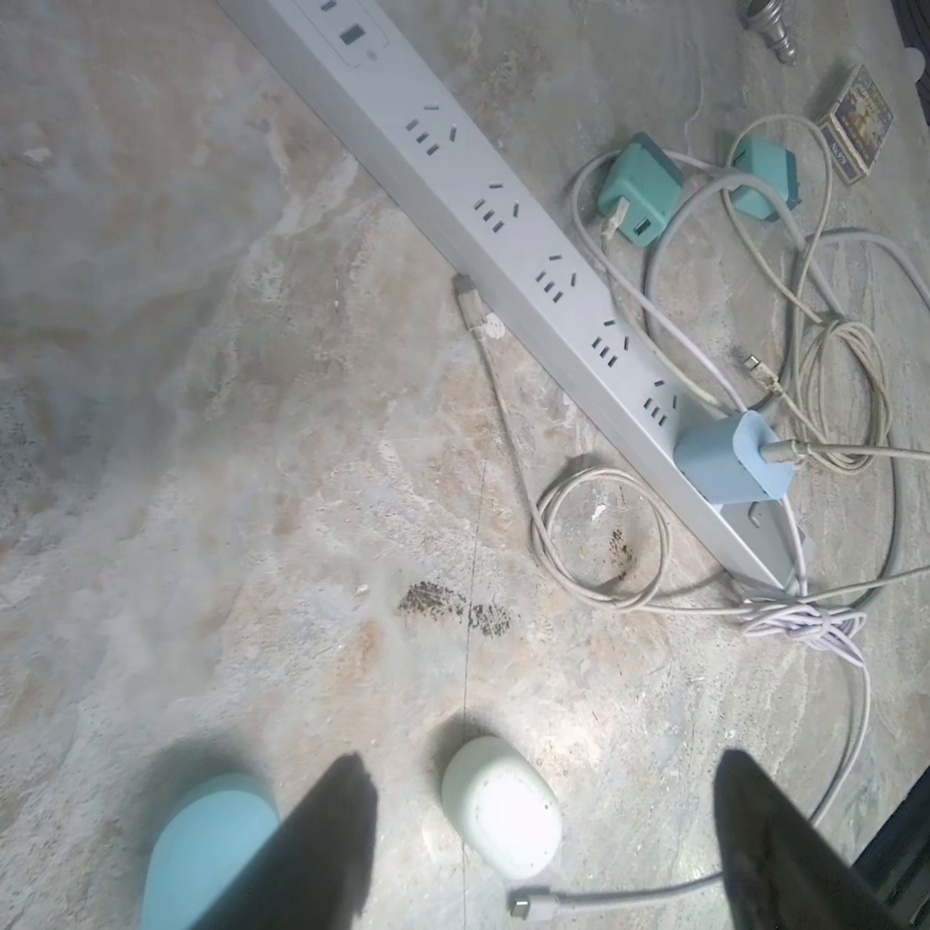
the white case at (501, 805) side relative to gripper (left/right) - Left
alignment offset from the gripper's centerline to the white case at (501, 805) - Left 0.7 in; down 5.4 in
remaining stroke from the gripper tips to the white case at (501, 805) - 3.2 in
